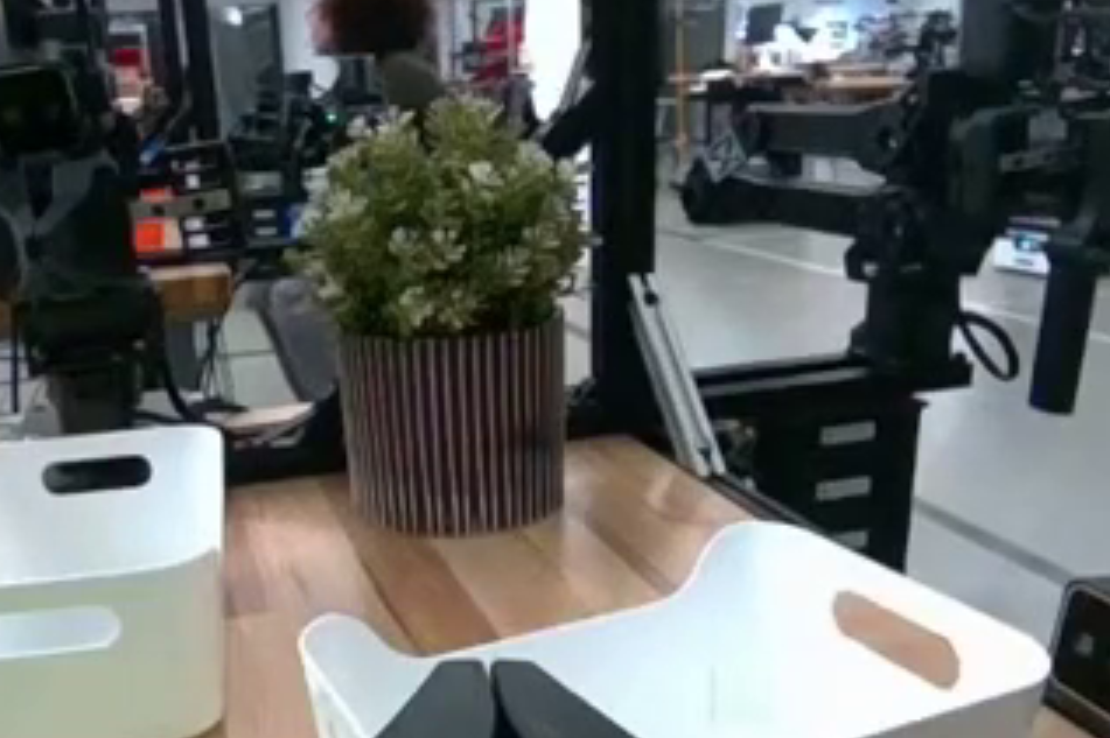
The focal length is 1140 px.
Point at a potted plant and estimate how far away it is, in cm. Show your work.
Location: (439, 225)
Endpoints: (417, 529), (454, 100)
Size in the image = sqrt((454 - 417)**2 + (529 - 100)**2) = 431 px
Real size ~ 24.1 cm
Distance from the camera = focal length * real size / size in the image = 1140 * 24.1 / 431 = 63.7 cm
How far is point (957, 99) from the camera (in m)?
0.76
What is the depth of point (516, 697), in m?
0.10
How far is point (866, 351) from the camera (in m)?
0.89
